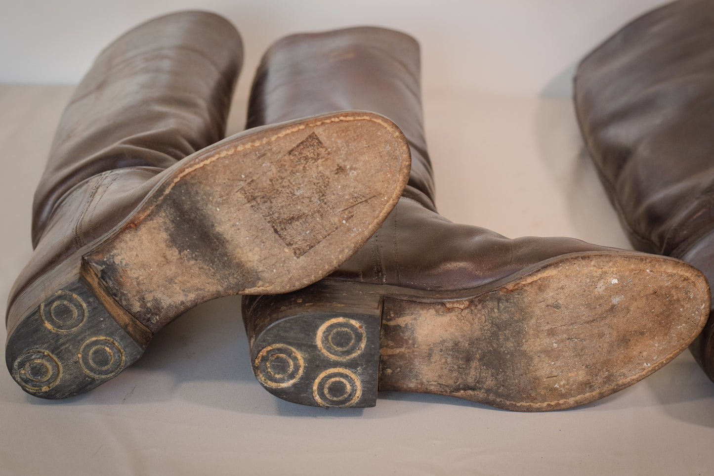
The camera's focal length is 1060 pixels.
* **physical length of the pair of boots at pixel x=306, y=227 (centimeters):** 41.0
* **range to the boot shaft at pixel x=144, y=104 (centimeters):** 84.3
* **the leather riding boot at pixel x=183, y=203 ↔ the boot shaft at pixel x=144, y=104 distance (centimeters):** 25.1
